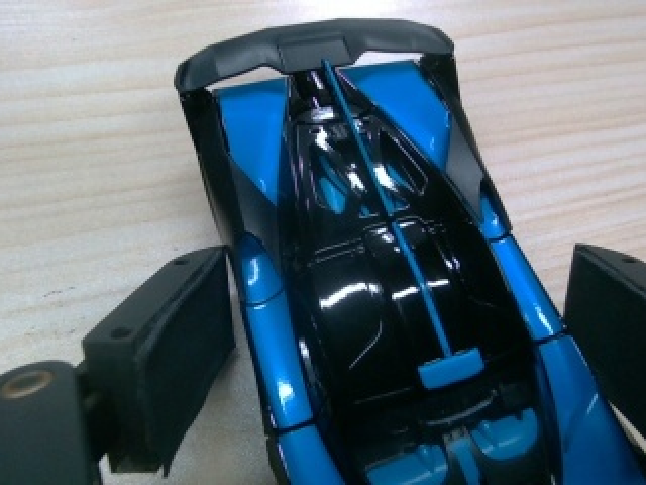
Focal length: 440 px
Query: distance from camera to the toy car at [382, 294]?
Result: 3.0in
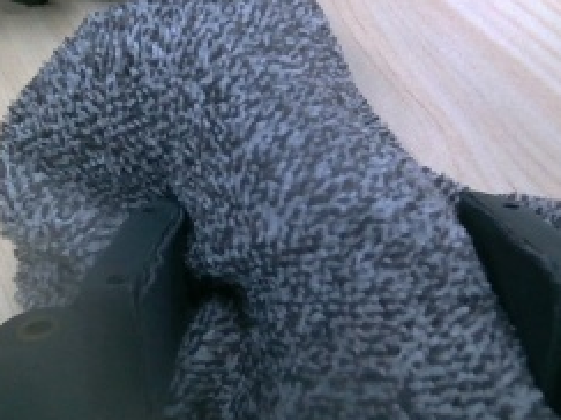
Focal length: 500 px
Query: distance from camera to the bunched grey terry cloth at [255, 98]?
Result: 3.3in
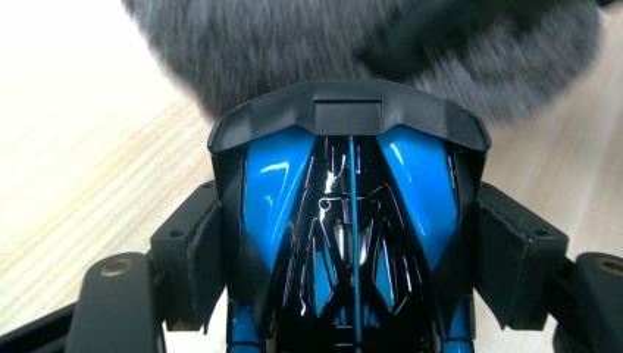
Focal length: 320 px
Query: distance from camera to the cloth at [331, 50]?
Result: 3.9in
